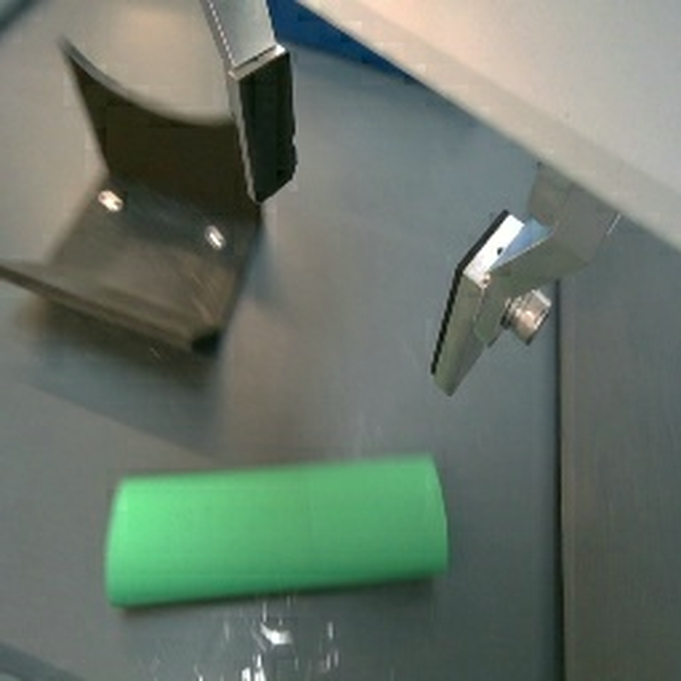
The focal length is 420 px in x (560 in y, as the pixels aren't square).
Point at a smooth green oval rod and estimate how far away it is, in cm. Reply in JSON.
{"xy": [368, 522], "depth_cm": 18.8}
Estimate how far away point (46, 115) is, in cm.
32.8
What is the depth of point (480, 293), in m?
0.110
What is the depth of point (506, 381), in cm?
25.9
